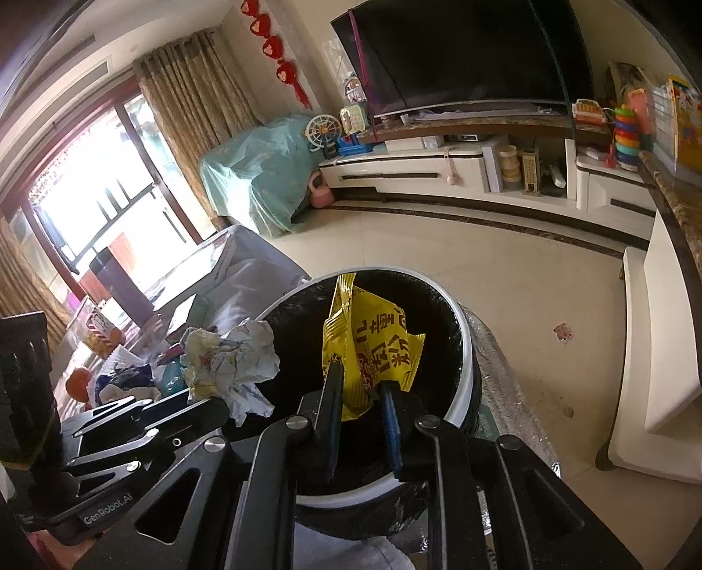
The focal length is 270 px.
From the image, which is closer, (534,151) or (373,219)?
(534,151)

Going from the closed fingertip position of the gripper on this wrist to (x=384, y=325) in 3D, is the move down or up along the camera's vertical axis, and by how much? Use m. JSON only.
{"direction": "up", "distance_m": 0.026}

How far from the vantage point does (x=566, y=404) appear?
1.495 feet

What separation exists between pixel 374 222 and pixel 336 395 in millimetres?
1364

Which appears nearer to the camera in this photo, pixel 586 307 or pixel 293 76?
pixel 586 307

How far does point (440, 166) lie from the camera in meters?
1.06

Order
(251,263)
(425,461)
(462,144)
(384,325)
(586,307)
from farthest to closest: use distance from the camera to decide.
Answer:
1. (462,144)
2. (586,307)
3. (251,263)
4. (384,325)
5. (425,461)

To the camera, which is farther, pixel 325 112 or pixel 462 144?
pixel 325 112

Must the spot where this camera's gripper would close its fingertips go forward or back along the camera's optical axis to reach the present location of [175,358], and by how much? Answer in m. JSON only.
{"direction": "forward", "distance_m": 0.142}

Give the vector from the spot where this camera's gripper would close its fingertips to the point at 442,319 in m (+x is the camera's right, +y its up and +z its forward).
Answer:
(0.060, 0.024, 0.060)

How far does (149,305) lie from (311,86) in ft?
5.88

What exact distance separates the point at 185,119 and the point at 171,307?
2.29 metres

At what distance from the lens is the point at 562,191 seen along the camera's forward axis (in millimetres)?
812

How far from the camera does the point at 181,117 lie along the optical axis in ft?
5.08

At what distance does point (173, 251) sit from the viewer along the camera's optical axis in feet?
9.86

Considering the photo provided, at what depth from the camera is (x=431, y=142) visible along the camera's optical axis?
3.483ft

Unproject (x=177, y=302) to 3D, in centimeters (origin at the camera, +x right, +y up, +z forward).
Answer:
(-30.7, -0.1, 39.1)

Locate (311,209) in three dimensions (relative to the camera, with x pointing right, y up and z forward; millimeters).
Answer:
(-323, 649, 1819)

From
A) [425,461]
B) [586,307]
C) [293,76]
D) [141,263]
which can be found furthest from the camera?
[141,263]

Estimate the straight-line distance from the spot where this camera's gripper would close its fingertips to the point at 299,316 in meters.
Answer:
0.14

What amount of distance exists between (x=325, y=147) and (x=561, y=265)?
151.4cm

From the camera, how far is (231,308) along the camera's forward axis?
32.2 centimetres

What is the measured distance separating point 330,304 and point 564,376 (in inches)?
24.16

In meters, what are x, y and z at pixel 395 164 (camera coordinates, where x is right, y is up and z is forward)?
(0.190, 0.688, 1.228)

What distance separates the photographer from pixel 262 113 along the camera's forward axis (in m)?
2.02

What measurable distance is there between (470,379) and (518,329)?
25.78 inches

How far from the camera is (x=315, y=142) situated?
1.53 m
